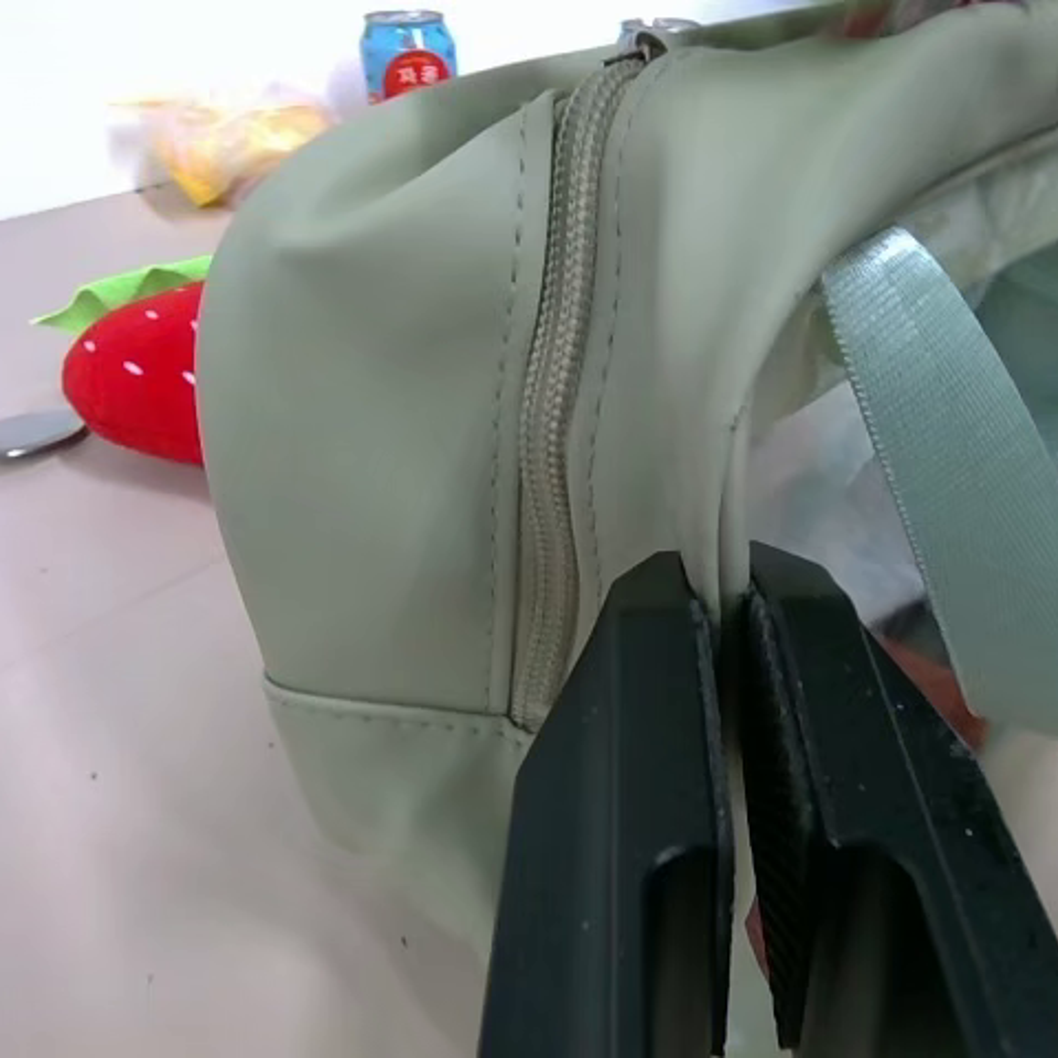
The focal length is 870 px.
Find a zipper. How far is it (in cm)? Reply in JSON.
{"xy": [571, 247], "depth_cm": 10.2}
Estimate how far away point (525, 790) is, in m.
0.06
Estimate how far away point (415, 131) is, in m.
0.12
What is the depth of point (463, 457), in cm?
11.5
